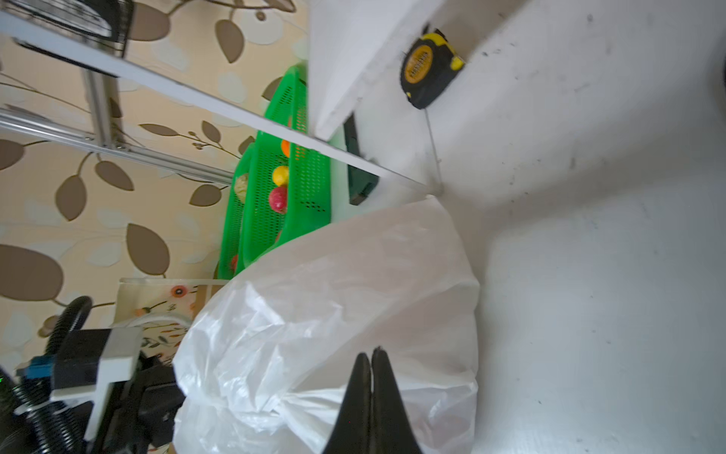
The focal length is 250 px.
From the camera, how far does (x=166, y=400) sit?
0.247 meters

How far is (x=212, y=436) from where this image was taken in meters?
0.154

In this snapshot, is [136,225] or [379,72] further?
[136,225]

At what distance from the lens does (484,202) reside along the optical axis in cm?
25.1

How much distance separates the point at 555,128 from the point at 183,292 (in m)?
0.662

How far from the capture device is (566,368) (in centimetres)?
18.2

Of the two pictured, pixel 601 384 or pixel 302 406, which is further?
pixel 601 384

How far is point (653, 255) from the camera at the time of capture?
0.518ft

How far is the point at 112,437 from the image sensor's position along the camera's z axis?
0.219 m

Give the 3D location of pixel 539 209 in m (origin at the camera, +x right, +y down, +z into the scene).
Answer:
(0.139, -0.008, 0.212)

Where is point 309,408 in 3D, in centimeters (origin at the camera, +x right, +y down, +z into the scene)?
(-3.0, 8.4, 12.1)

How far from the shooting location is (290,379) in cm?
12.7

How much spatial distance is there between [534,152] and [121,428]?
1.405 ft

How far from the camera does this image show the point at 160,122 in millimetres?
661

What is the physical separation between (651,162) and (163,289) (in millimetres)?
712

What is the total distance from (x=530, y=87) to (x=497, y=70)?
0.046 metres

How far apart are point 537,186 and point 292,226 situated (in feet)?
1.088

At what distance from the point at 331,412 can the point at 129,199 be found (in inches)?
35.50

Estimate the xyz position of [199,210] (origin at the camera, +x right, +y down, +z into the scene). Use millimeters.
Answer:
(-554, -28, 813)

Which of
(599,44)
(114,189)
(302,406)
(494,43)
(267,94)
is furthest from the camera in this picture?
(114,189)

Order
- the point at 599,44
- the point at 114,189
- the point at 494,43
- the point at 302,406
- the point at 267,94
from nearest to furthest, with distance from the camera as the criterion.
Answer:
the point at 302,406
the point at 599,44
the point at 494,43
the point at 267,94
the point at 114,189

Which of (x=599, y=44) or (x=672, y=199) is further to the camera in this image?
(x=599, y=44)

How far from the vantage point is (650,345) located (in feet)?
0.500
